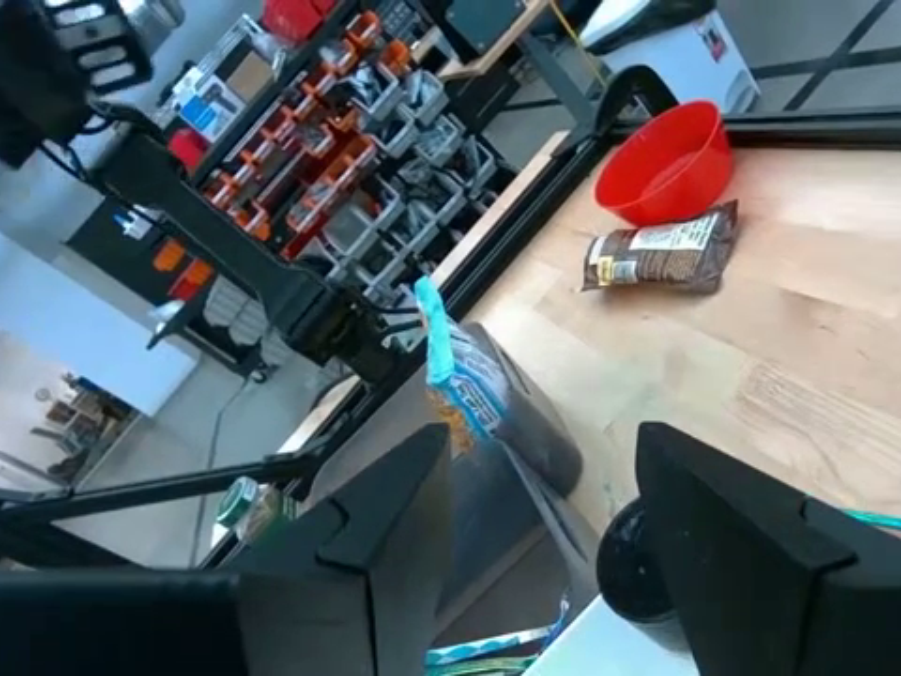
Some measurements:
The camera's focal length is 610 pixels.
Prompt: Relative to my fingertips, how far to the side is the brown packet seen at [674, 254]? Round it. Write numbers in words.
Response: right by thirteen centimetres

Prompt: if the hand moves 20 centimetres straight ahead, does it still fall short of the brown packet seen at [674, 254]
Answer yes or no.
Response: yes

